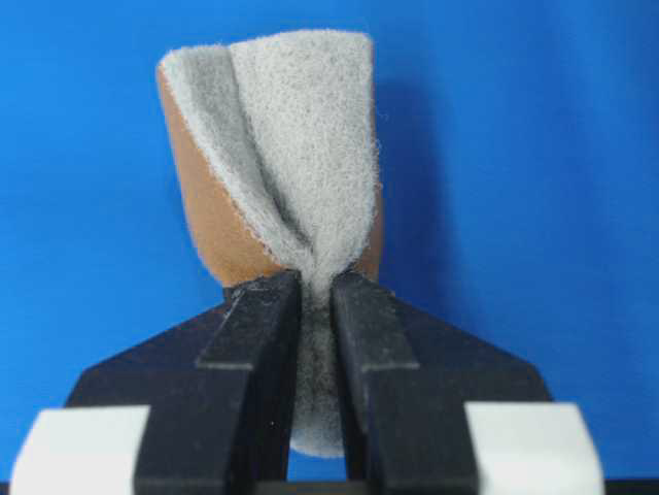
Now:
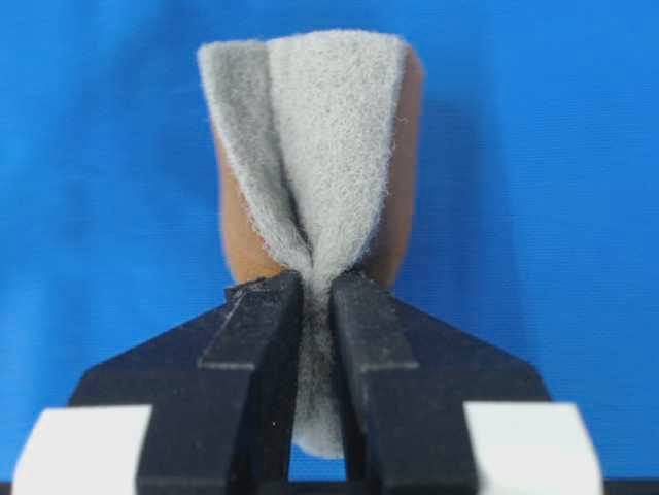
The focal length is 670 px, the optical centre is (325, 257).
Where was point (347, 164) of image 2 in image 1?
moved
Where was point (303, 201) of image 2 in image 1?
moved
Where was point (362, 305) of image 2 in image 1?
on the gripper
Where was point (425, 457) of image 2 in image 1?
on the gripper
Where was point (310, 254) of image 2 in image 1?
moved
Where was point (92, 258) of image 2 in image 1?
out of view
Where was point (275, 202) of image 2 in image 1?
moved
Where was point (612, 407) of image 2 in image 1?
hidden
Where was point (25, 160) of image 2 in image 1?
out of view
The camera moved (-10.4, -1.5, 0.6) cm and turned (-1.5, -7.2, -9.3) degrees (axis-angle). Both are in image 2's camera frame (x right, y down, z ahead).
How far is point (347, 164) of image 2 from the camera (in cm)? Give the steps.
Same point in image 1: it moved, so can't triangulate
Depth ≈ 15.5 cm
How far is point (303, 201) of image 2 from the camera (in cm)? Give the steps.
Same point in image 1: it moved, so can't triangulate
Depth ≈ 15.9 cm
